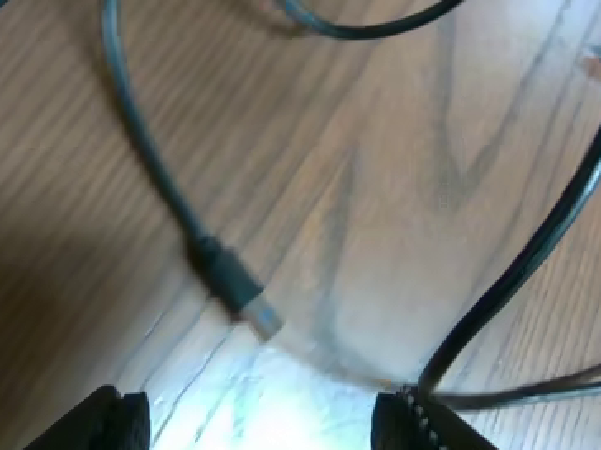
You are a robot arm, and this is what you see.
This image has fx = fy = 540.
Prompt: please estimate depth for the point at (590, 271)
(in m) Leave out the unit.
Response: 0.245

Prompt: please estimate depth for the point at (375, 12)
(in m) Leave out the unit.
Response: 0.212

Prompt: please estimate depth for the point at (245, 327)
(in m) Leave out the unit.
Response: 0.168

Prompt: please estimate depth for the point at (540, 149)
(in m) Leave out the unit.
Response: 0.243

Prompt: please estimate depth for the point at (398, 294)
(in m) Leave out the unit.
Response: 0.196

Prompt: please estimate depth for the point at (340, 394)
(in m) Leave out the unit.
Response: 0.180

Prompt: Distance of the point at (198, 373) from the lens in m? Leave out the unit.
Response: 0.159

